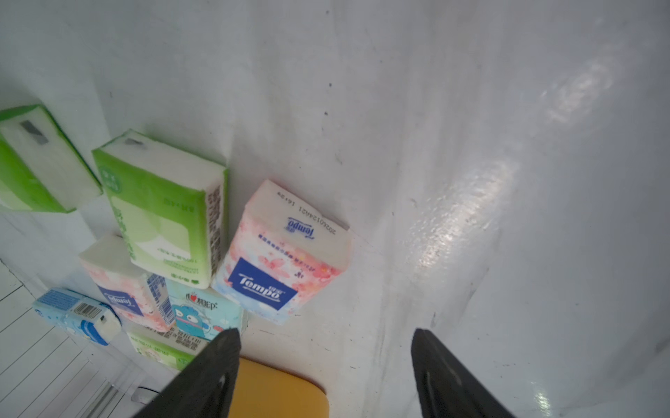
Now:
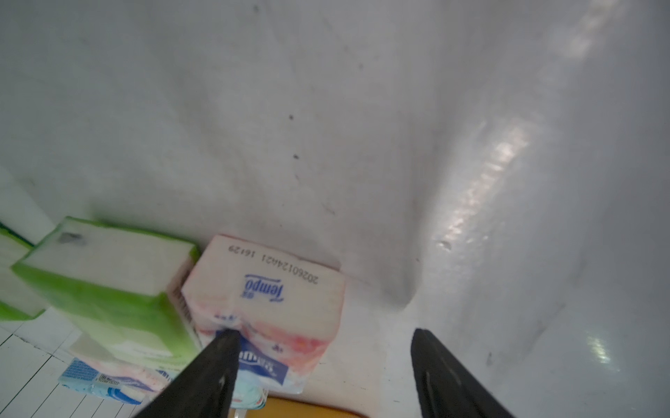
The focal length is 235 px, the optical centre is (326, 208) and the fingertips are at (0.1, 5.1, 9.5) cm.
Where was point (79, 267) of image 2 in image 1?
[142, 161]
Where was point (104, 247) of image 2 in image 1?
[161, 154]
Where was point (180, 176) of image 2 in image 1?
[236, 112]
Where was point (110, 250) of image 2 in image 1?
[165, 157]
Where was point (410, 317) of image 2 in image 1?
[379, 269]
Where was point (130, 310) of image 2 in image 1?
[177, 199]
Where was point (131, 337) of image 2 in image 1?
[163, 232]
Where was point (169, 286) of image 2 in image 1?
[207, 188]
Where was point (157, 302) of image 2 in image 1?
[198, 197]
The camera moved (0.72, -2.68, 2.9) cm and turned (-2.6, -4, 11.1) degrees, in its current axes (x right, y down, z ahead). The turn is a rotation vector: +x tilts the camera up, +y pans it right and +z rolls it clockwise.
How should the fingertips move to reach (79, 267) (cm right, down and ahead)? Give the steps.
Same point in image 1: (142, 161)
Lens distortion: small
Without the rotation = (142, 161) rotated by (2.6, 4, -11.1) degrees = (160, 186)
Parallax in x = 160 - 79 = 81 px
Pixels from centre = 160 - 326 = -166 px
Depth = (focal length * move right - pixels from centre * move ahead) / parallax = (235 * 0.72 - (-166) * 2.9) / 81 = (169.2 - (-481.4)) / 81 = 650.6 / 81 = 8.0 cm
Right of the camera = (x - centre x) * depth / focal length = (79 - 326) * 8.0 / 235 = -8.4 cm
Down from the camera = (y - centre y) * depth / focal length = (267 - 208) * 8.0 / 235 = 2.0 cm
Offset = (right, down, depth) - fingertips = (-8.4, 2.0, 8.0) - (0.1, 5.1, 9.5) = (-8.5, -3.1, -1.5) cm
Between the fingers? no
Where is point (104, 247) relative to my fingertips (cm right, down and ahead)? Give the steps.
Same point in image 1: (161, 154)
Lens distortion: small
Without the rotation = (161, 154) rotated by (2.6, 4, -11.1) degrees = (175, 176)
Parallax in x = 175 - 104 = 71 px
Pixels from centre = 175 - 326 = -151 px
Depth = (focal length * move right - pixels from centre * move ahead) / parallax = (235 * 0.72 - (-151) * 2.9) / 71 = (169.2 - (-437.9)) / 71 = 607.1 / 71 = 8.6 cm
Right of the camera = (x - centre x) * depth / focal length = (104 - 326) * 8.6 / 235 = -8.1 cm
Down from the camera = (y - centre y) * depth / focal length = (247 - 208) * 8.6 / 235 = 1.4 cm
Offset = (right, down, depth) - fingertips = (-8.1, 1.4, 8.6) - (0.1, 5.1, 9.5) = (-8.2, -3.7, -0.9) cm
Between the fingers? no
